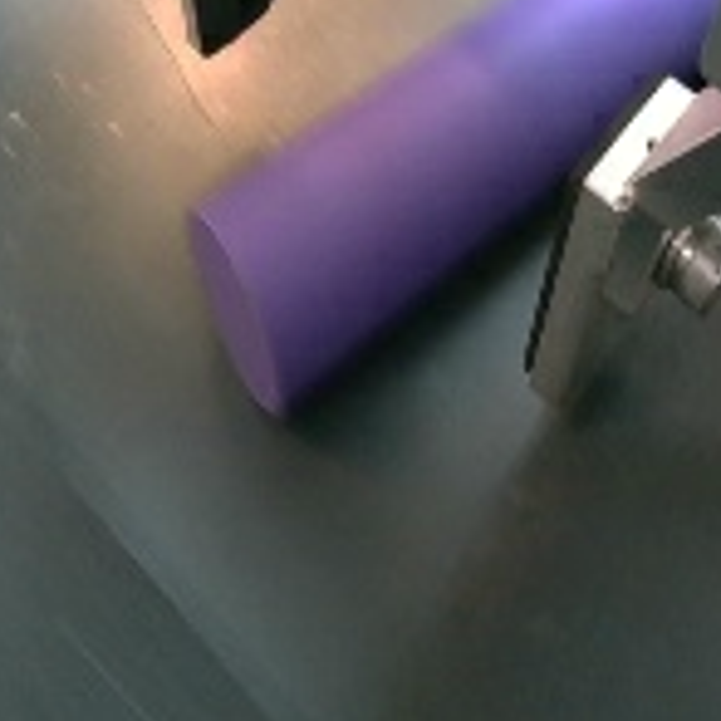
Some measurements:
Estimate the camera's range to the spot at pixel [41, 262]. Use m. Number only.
0.163

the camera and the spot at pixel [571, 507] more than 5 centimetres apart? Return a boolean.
true

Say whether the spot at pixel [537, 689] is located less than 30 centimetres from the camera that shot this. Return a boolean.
true

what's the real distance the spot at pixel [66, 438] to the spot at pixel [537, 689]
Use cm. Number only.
9.4

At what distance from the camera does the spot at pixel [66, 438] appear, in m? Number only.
0.147

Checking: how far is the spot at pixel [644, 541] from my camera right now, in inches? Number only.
4.3

